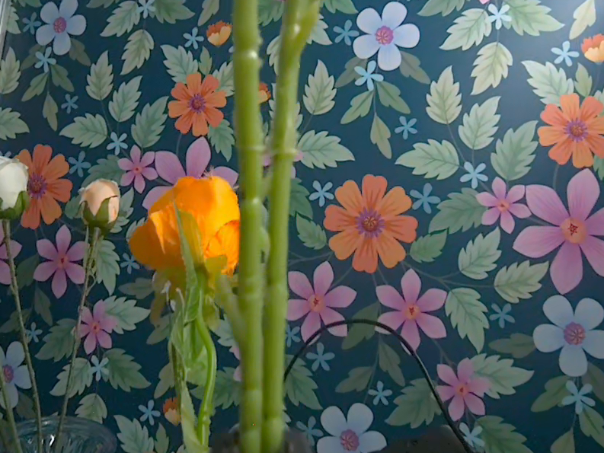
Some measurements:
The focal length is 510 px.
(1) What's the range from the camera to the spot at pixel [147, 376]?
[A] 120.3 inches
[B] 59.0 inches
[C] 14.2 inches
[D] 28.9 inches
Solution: D
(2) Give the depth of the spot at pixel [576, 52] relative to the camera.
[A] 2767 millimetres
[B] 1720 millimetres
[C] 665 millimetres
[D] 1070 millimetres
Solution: C
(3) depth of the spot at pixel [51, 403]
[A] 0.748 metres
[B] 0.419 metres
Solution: A
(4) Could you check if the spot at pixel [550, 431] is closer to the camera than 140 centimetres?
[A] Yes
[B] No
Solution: A
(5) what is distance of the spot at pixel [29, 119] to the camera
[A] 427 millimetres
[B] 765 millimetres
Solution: B
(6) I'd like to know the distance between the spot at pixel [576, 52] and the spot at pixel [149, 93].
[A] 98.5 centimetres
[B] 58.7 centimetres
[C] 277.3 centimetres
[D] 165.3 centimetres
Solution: B
